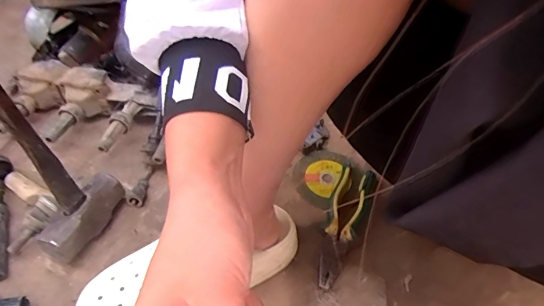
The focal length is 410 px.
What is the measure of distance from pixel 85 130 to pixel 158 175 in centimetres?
14.1

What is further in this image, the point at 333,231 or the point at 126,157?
the point at 126,157

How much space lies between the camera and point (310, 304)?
458 mm

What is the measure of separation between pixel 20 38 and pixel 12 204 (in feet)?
1.414

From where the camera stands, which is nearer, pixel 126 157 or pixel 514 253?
pixel 514 253

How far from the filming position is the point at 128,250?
0.485 metres

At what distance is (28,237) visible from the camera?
1.542ft

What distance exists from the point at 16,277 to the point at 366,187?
441 millimetres

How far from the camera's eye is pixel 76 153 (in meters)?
0.585

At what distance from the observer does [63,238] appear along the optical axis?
437 mm

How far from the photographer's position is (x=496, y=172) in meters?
0.252

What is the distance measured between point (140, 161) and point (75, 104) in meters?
0.127

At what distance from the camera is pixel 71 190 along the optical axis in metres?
0.453

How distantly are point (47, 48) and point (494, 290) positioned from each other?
73.1cm

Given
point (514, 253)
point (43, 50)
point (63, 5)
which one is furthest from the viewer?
point (43, 50)

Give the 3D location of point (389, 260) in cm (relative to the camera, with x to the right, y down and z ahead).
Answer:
(14.9, 13.6, 52.0)

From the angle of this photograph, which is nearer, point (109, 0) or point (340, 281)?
point (340, 281)

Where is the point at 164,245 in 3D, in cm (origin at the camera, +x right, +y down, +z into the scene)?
(-5.9, 5.0, 22.2)

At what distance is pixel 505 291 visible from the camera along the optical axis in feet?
1.570

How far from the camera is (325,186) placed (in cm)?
57.6

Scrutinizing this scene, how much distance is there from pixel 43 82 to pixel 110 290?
1.238 feet

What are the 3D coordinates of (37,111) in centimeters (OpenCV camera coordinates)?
(-35.3, -6.2, 60.4)

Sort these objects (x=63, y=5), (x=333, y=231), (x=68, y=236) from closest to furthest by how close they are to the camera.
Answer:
(x=68, y=236) → (x=333, y=231) → (x=63, y=5)
